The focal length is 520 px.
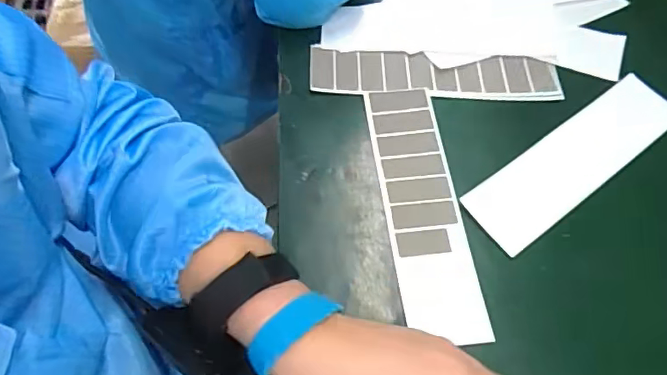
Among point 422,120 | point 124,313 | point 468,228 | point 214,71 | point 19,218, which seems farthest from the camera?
point 214,71

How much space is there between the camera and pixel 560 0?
51.1 cm

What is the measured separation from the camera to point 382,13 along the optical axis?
50.1 cm

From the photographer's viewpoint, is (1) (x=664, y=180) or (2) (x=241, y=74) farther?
(2) (x=241, y=74)

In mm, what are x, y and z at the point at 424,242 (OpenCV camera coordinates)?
(67, 41, 388)

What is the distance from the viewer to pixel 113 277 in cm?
35.3

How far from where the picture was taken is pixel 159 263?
0.305 meters

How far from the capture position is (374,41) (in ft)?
1.584

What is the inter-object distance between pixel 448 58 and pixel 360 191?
0.529 feet

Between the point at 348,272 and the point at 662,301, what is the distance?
0.713ft

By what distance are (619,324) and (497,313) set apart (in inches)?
3.28

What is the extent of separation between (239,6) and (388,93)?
0.307m

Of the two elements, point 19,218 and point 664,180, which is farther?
point 664,180

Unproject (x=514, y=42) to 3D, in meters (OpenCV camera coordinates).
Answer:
(0.167, -0.134, 0.481)

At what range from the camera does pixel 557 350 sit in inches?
14.58

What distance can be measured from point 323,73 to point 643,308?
30.6 centimetres

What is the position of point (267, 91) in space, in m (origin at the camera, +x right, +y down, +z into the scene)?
(-0.103, -0.150, 0.814)

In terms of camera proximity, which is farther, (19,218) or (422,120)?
(422,120)

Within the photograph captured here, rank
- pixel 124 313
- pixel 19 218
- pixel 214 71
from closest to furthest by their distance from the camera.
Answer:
pixel 19 218
pixel 124 313
pixel 214 71

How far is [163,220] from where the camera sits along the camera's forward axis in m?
0.294

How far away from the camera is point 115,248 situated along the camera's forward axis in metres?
0.330

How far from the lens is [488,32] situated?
0.484 m

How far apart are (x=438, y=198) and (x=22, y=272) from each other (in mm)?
281
